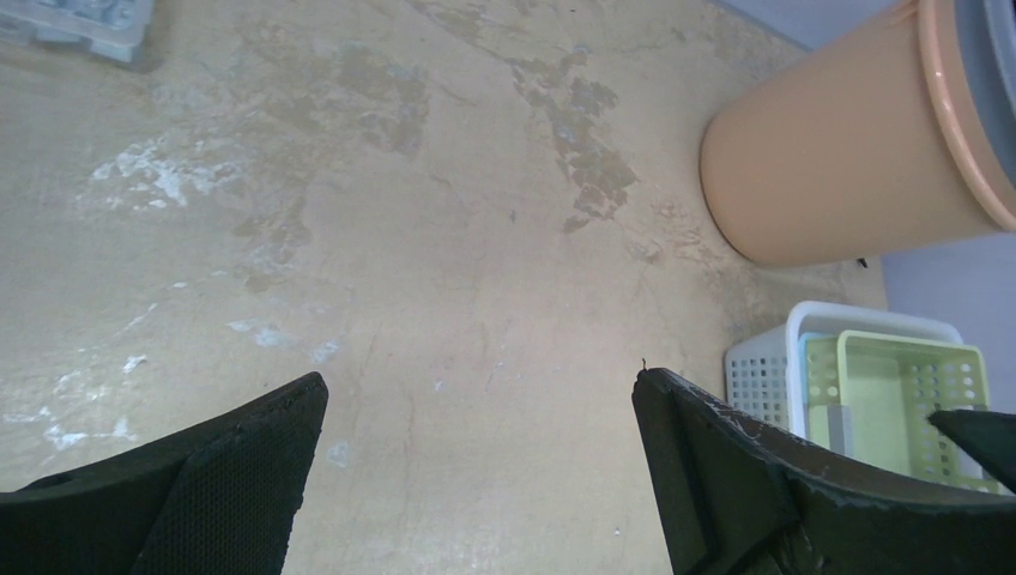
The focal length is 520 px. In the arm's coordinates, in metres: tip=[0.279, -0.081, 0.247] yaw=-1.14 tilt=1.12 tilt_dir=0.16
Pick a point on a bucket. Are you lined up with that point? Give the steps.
Bucket: pixel (858, 158)
Going straight down, the gripper lands at: (332, 394)
Error right in the image ~ 0.374 m
Error up in the image ~ 0.194 m
Image right, in the arm's axes = (cos(yaw), sin(yaw)) = (cos(-1.14), sin(-1.14)) = (0.418, -0.909)
Image up, in the arm's axes = (-sin(yaw), cos(yaw)) = (0.909, 0.418)
Move = error right * image right + error up * image up = 0.374 * (0.418, -0.909) + 0.194 * (0.909, 0.418) = (0.333, -0.259) m
Target = tip + move = (0.279, -0.081) + (0.333, -0.259) = (0.612, -0.340) m
Length of the move = sqrt(0.333**2 + (-0.259)**2) = 0.422 m
Lined up (within 0.02 m)? 0.422 >= 0.02, so no
